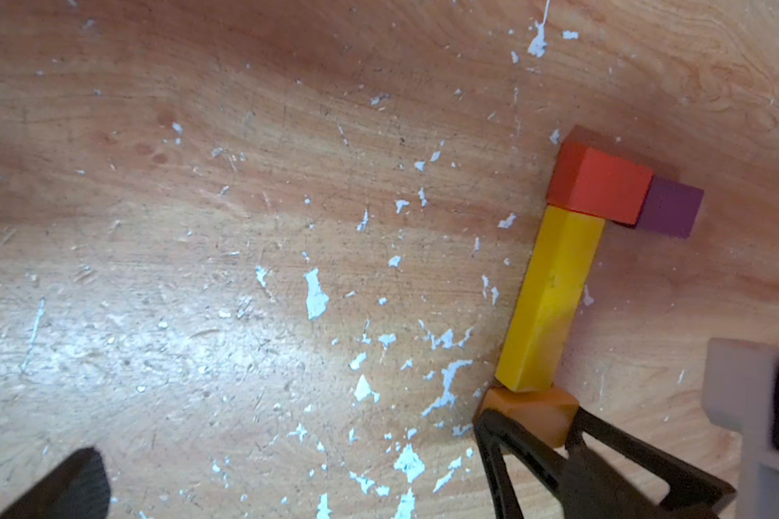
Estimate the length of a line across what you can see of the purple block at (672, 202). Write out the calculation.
Real size ≈ 2.9 cm
Endpoints: (661, 235), (679, 182)
Apparent size = √((679 − 661)² + (235 − 182)²) = 56 px
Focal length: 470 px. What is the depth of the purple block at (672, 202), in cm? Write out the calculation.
Distance = focal length × real size ÷ apparent size = 470 × 2.9 ÷ 56 = 24.3 cm
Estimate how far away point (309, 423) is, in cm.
19.7
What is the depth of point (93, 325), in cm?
14.6
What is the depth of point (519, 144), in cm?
21.4
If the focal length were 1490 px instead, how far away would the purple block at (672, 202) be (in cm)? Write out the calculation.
Distance = focal length × real size ÷ apparent size = 1490 × 2.9 ÷ 56 = 77.2 cm
